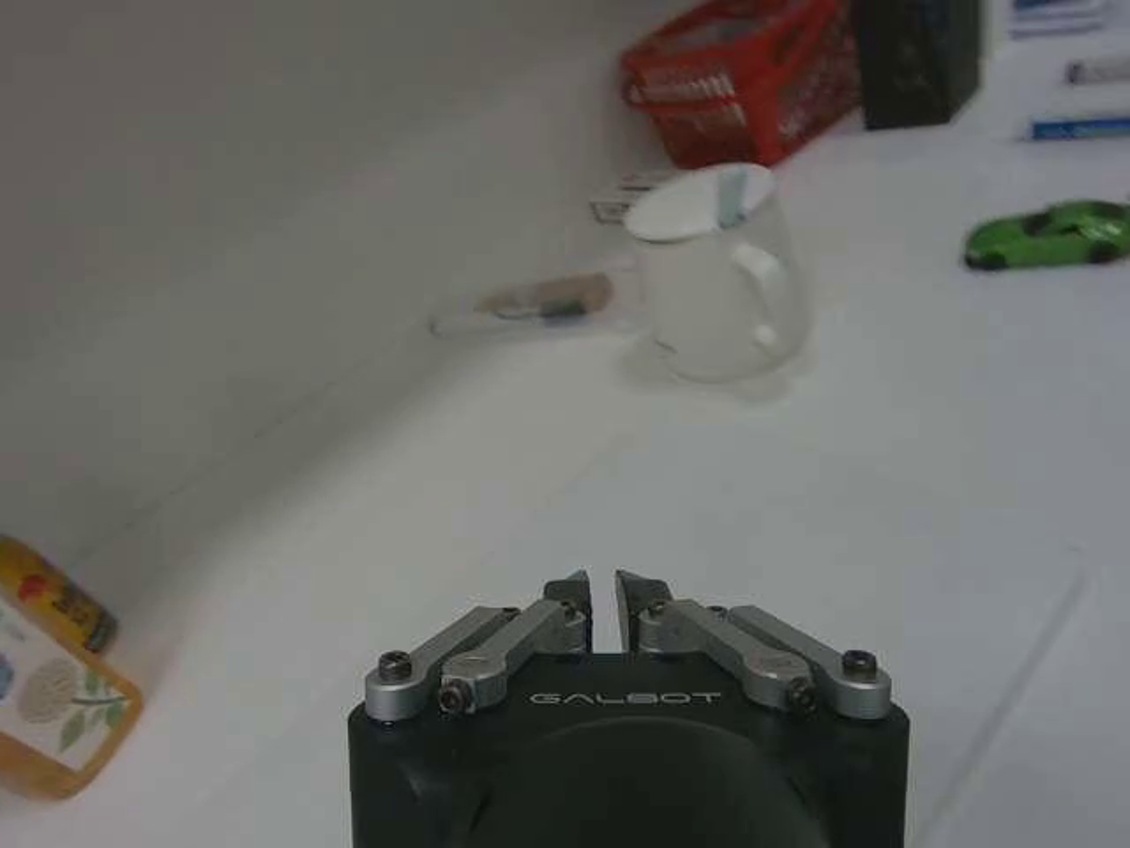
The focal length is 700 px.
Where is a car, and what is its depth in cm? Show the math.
Pixel: (1046, 234)
Opposite edges: (1044, 210), (1048, 268)
Span in the image = sqrt((1048 - 1044)**2 + (268 - 210)**2) = 58 px
Real span ~ 3.3 cm
Distance = focal length * real span / span in the image = 700 * 3.3 / 58 = 39.8 cm
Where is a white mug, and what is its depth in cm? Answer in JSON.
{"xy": [715, 271], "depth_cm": 36.0}
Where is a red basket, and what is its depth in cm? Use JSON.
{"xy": [751, 76], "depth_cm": 55.9}
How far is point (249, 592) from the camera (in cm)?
40.4
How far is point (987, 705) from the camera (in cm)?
21.7
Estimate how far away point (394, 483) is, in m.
0.437
